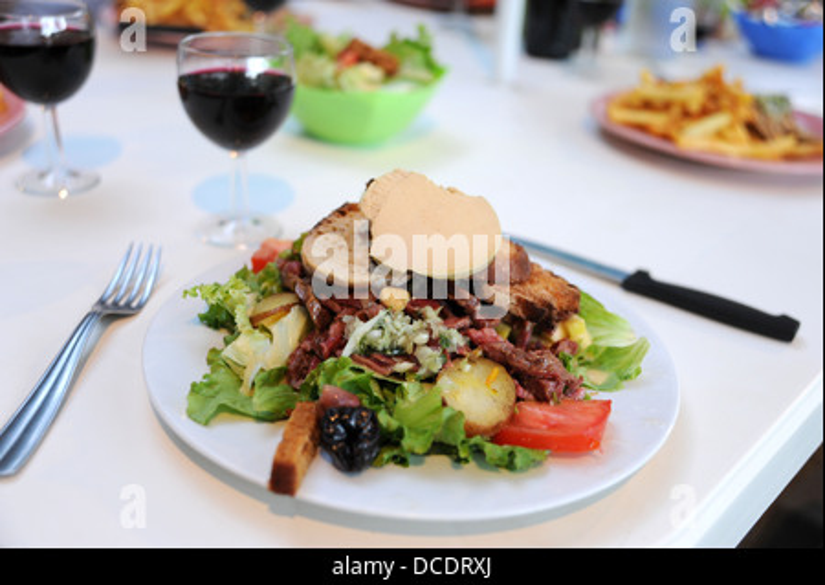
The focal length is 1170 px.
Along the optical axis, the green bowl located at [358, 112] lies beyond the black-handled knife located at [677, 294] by 8 in.
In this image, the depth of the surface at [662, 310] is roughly 29 in.
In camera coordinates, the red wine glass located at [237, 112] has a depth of 29 in.
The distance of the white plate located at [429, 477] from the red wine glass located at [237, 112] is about 12 in.
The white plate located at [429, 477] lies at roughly 21 in from the camera.
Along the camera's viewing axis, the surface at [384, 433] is 21 in out.
